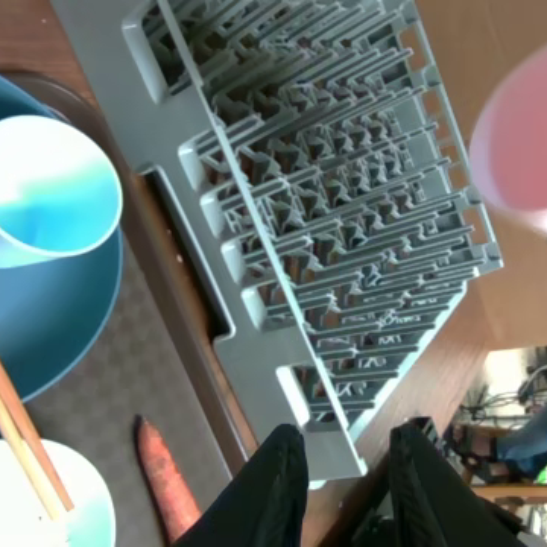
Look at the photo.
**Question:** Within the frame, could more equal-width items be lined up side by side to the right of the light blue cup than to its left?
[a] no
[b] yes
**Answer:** b

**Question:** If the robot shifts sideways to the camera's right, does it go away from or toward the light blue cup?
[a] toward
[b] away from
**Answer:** b

